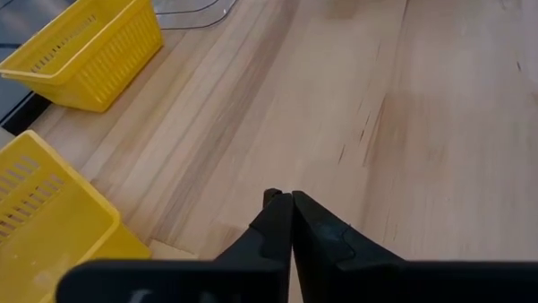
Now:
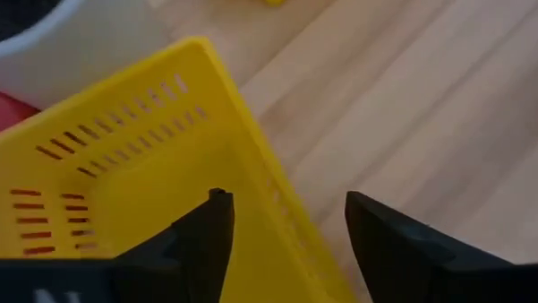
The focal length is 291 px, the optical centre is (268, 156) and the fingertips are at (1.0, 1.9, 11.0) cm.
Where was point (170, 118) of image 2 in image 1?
[34, 189]
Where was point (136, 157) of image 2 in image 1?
[19, 225]
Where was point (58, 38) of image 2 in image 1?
out of view
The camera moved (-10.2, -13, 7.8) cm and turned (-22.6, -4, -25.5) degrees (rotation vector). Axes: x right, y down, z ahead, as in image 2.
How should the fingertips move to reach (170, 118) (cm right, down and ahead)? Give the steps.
Match in image 1: (34, 189)
Lens distortion: small
With the camera's turn undone = (34, 189) rotated by (22.6, 4, 25.5) degrees = (78, -31)
Shift in y = -31 − 118 = -149 px
Pixels from centre = -31 − 156 = -187 px
Depth = (focal length × move down − pixels from centre × move ahead) ÷ shift = (291 × (-13) − (-187) × 7.8) ÷ (-149) = (-3783 − (-1458.6)) ÷ (-149) = -2324.4 ÷ (-149) = 15.6 cm
Right of the camera = (x − centre x) × depth ÷ focal length = (170 − 268) × 15.6 ÷ 291 = -5.3 cm
Down from the camera = (y − centre y) × depth ÷ focal length = (118 − 156) × 15.6 ÷ 291 = -2.0 cm
Offset = (right, down, depth) − fingertips = (-5.3, -2.0, 15.6) − (1.0, 1.9, 11.0) = (-6.3, -3.9, 4.6) cm
Between the fingers? no
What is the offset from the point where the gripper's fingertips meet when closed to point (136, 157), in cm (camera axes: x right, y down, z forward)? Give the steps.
Match in image 1: (19, 225)
Lens distortion: small
With the camera's turn undone = (19, 225) rotated by (22.6, 4, 25.5) degrees = (59, 1)
Shift in y = 1 − 157 = -156 px
Pixels from centre = 1 − 156 = -155 px
Depth = (focal length × move down − pixels from centre × move ahead) ÷ shift = (291 × (-13) − (-155) × 7.8) ÷ (-156) = (-3783 − (-1209)) ÷ (-156) = -2574 ÷ (-156) = 16.5 cm
Right of the camera = (x − centre x) × depth ÷ focal length = (136 − 268) × 16.5 ÷ 291 = -7.5 cm
Down from the camera = (y − centre y) × depth ÷ focal length = (157 − 156) × 16.5 ÷ 291 = 0.1 cm
Offset = (right, down, depth) − fingertips = (-7.5, 0.1, 16.5) − (1.0, 1.9, 11.0) = (-8.5, -1.8, 5.5) cm
Between the fingers? no
